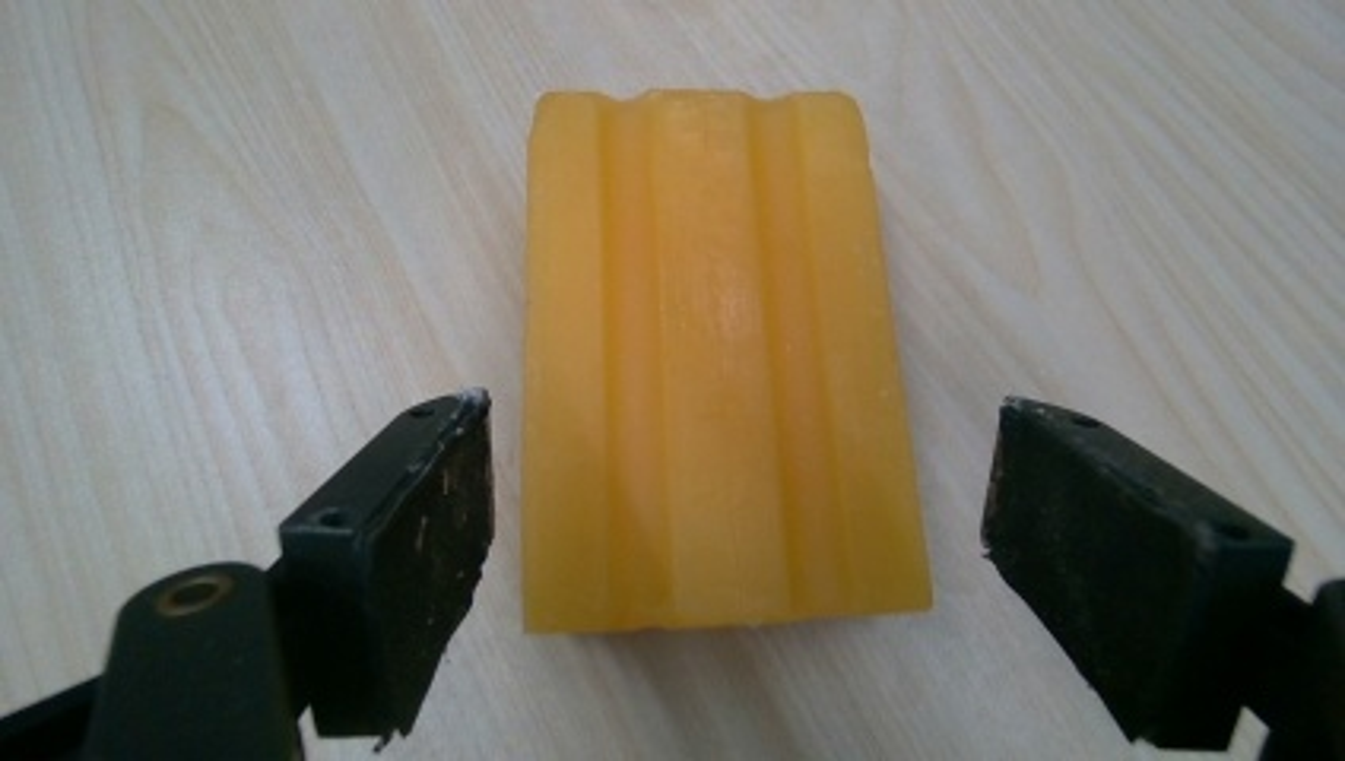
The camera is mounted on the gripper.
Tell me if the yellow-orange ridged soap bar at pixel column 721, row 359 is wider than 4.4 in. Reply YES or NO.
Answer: NO.
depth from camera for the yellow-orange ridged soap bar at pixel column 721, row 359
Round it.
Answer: Approximately 13 cm.
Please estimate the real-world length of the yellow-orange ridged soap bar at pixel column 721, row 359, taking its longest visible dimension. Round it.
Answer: Approximately 11 cm.
